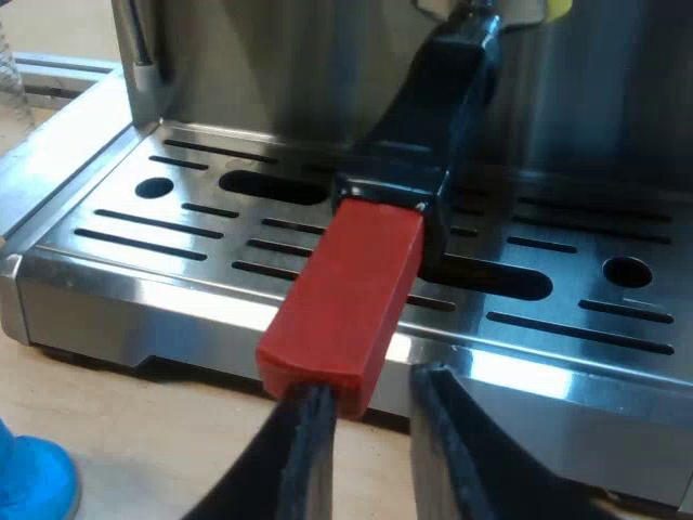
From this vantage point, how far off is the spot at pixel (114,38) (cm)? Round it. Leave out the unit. 60
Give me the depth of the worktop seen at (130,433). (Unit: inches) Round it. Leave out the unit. 11
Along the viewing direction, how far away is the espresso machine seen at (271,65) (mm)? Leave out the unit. 331
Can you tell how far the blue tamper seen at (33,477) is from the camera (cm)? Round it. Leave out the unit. 25
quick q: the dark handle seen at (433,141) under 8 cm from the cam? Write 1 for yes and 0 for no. 0
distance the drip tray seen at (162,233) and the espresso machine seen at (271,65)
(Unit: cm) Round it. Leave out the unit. 10
